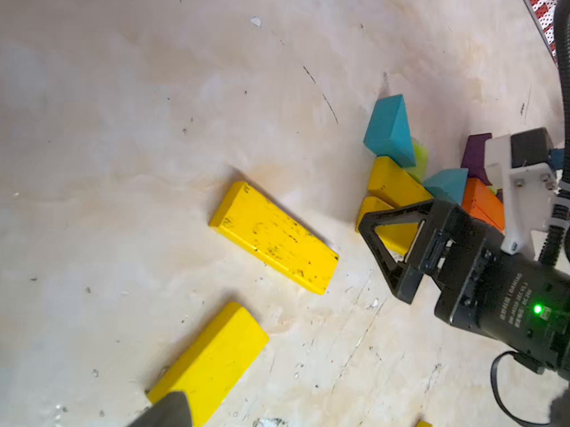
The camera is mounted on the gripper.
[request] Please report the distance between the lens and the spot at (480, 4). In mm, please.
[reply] 414 mm
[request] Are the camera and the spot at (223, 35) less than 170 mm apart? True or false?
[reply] false
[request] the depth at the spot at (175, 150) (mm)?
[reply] 224 mm
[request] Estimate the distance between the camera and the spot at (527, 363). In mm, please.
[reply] 207 mm
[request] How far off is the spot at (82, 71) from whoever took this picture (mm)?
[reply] 200 mm
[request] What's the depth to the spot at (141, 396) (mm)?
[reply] 218 mm
